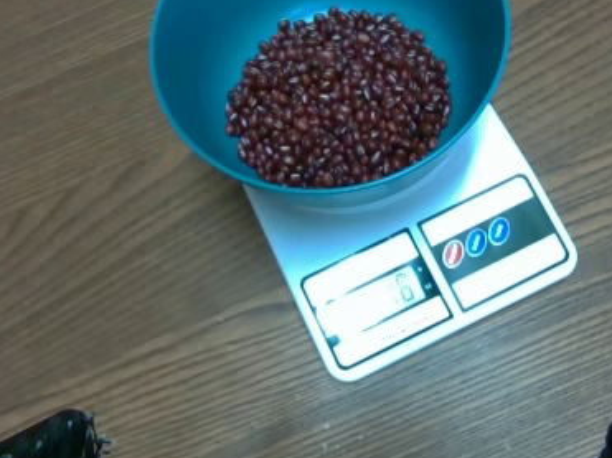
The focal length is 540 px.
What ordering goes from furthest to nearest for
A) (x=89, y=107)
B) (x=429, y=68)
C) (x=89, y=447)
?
1. (x=89, y=107)
2. (x=429, y=68)
3. (x=89, y=447)

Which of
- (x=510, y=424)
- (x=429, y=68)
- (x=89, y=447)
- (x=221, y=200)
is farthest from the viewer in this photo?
(x=221, y=200)

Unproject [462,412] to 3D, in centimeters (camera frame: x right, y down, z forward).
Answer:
(8.5, 10.0, 28.0)

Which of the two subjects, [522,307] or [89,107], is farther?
[89,107]

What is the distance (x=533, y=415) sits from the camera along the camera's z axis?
27.3 centimetres

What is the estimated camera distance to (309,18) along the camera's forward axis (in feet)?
1.071

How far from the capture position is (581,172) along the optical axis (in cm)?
31.1

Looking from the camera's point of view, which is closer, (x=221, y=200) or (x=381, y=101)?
(x=381, y=101)

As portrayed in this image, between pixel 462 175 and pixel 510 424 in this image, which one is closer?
pixel 510 424

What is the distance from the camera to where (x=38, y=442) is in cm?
8.3

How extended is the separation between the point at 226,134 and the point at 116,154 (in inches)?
4.23

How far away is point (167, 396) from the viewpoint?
312 mm

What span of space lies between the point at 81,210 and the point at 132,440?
150mm

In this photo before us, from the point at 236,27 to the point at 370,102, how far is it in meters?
0.089

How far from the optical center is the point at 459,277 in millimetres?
287

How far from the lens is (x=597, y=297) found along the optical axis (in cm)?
28.6

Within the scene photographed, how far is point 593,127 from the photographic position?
0.319m

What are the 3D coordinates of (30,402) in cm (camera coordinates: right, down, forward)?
(-16.1, 10.3, 32.5)

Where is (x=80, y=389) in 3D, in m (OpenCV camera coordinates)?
(-0.132, 0.095, 0.323)

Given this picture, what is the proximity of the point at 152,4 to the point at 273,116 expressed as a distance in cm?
17.9

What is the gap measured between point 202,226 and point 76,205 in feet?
0.286

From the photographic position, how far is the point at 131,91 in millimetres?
386

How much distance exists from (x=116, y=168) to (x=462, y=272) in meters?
0.233
